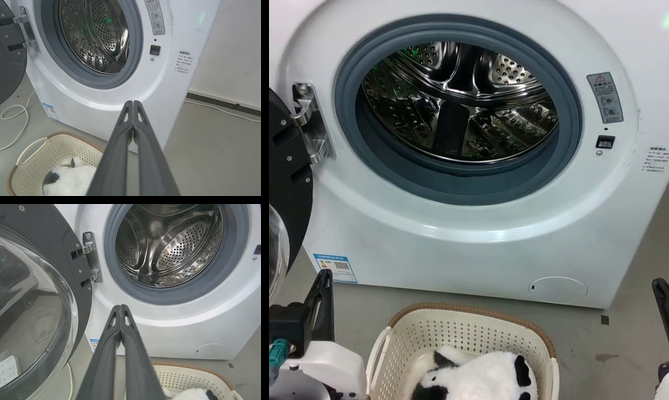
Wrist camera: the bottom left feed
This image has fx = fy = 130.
**Let me know the depth of the spot at (x=143, y=294).**
42.8 cm

**Compute the depth difference, the spot at (x=175, y=248) minus the spot at (x=236, y=235).**
31.9 cm

**Tell me the distance from the viewpoint to the spot at (x=203, y=218).**
52.6 cm

**Please give distance of the spot at (x=143, y=294) from the spot at (x=121, y=297).**
7.1 cm

**Using depth, how far is the spot at (x=236, y=235) from the spot at (x=203, y=218)?**
29.1 cm

**Is the spot at (x=36, y=339) less than 20 cm away from where the picture was taken?**
No

